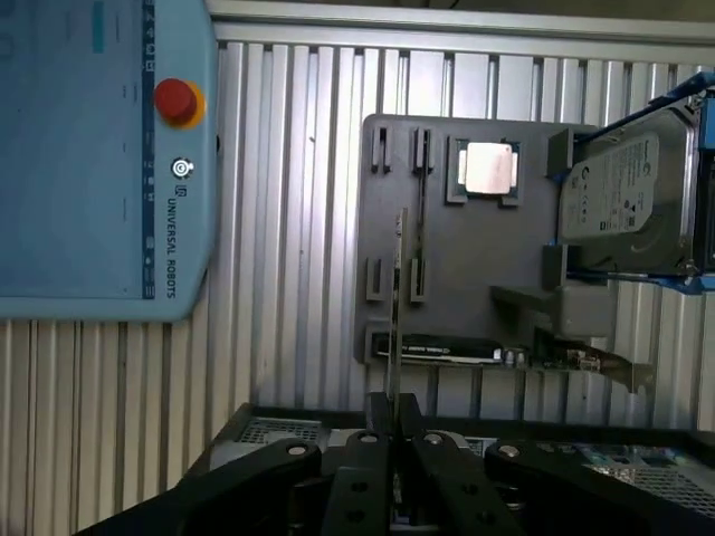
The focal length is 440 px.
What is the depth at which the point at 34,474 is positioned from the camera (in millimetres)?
390

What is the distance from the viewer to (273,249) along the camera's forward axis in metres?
0.39

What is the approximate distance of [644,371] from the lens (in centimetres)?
26.5

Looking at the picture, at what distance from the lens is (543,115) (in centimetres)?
38.5

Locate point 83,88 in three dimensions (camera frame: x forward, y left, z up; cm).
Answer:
(34.6, 21.8, 14.7)

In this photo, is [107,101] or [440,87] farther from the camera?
[440,87]

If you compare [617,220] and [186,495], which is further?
[617,220]

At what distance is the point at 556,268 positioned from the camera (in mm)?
352

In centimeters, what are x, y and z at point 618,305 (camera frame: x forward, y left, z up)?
(39.2, -23.5, -2.9)

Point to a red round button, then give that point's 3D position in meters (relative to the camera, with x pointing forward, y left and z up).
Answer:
(175, 102), at (0.322, 0.133, 0.126)

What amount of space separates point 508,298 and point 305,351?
0.583 ft

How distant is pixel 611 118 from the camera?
38.7 centimetres

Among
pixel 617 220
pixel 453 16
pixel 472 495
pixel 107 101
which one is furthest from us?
pixel 453 16

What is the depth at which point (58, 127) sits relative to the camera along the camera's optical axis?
34.8 cm

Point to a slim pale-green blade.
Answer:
(396, 302)

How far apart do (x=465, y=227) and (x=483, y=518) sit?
12.71 inches

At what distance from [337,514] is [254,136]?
1.179ft

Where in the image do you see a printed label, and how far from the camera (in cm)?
(619, 195), 29.1 cm

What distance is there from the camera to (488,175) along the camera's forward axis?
365 millimetres

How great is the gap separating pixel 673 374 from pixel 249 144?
0.43 meters
